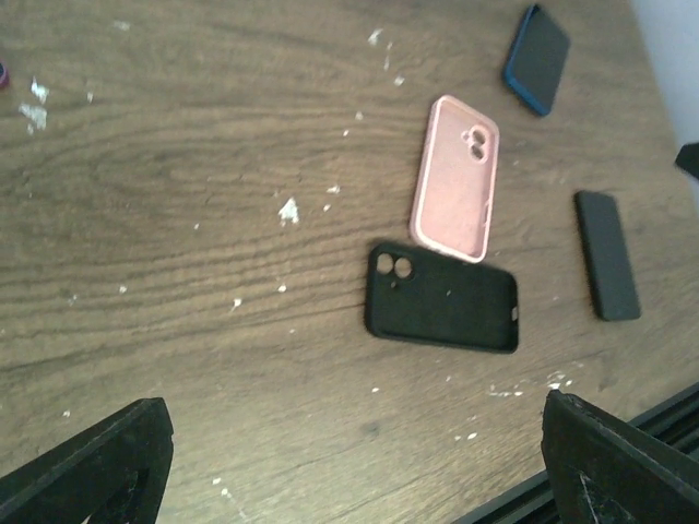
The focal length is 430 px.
<question>Check whether the distance from the camera to point (x=649, y=201) is below 30 cm. Reply YES or NO.</question>
<answer>NO</answer>
<question>What's the as-the-crow-flies distance from point (x=27, y=365) to point (x=357, y=427) (centimetres)?</question>
<answer>20.5 cm</answer>
<question>Please tell me the depth of point (x=27, y=365) as seen from the camera. Give it in centimetres.</question>
<answer>22.7 cm</answer>
<question>Checking: how far is point (x=332, y=124) from my camera right now (centimetres)?</question>
<answer>34.9 cm</answer>
<question>Who's farther from the camera here, point (x=560, y=317) or point (x=110, y=377)?</question>
<answer>point (x=560, y=317)</answer>
